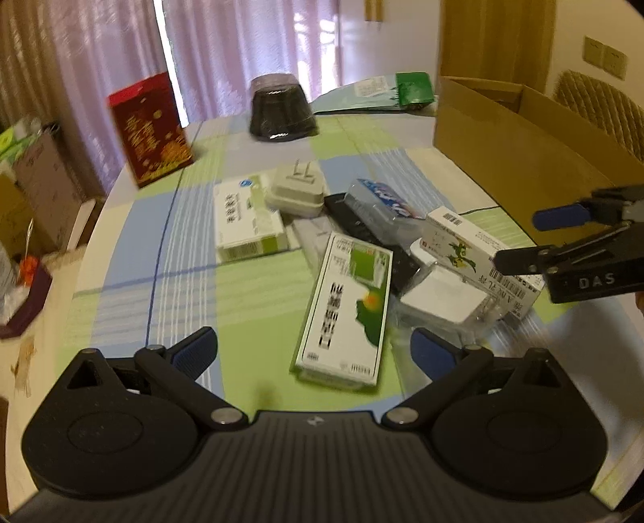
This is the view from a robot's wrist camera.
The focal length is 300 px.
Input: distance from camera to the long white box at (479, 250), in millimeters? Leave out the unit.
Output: 224
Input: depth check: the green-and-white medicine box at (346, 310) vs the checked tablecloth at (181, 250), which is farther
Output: checked tablecloth
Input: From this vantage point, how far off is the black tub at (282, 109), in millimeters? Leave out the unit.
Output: 465
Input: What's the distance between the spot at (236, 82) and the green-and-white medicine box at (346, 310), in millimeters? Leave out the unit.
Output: 1419
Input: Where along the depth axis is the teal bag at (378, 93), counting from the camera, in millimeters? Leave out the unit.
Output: 556
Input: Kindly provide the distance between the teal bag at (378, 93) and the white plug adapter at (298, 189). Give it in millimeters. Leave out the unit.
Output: 397
